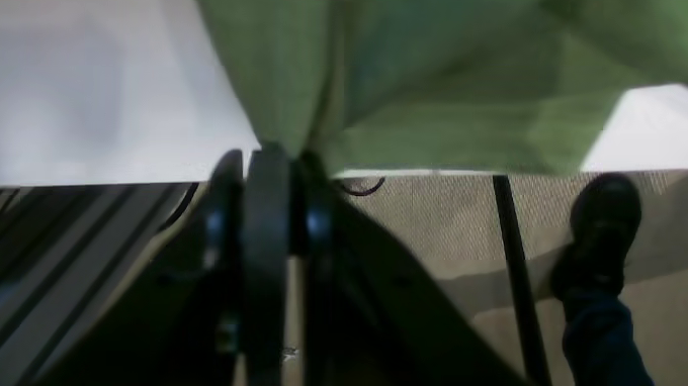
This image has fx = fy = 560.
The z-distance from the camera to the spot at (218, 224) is 9 centimetres.
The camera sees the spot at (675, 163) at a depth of 16 centimetres.
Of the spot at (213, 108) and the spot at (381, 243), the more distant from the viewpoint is the spot at (213, 108).
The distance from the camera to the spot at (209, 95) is 16 centimetres.
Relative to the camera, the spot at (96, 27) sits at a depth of 15 centimetres.
